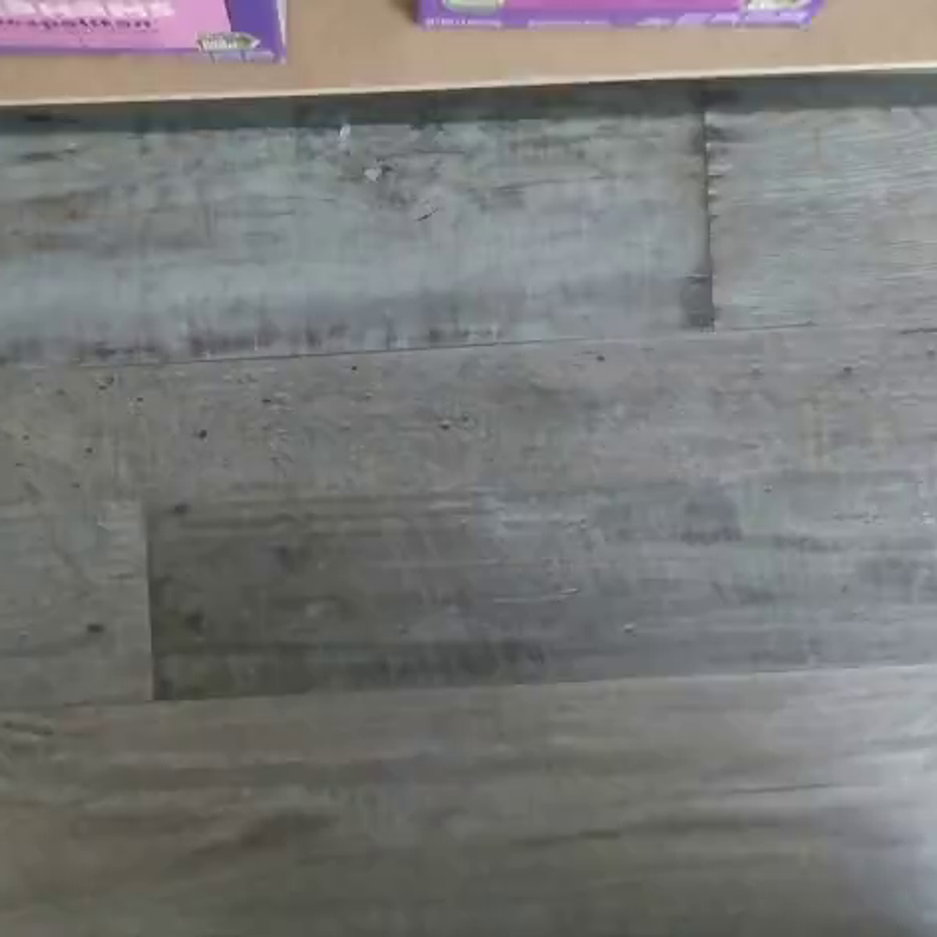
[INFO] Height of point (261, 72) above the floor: 71 mm
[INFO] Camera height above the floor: 505 mm
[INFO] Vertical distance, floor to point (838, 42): 71 mm
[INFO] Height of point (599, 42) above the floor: 72 mm
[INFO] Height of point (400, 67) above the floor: 70 mm
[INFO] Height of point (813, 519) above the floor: 0 mm
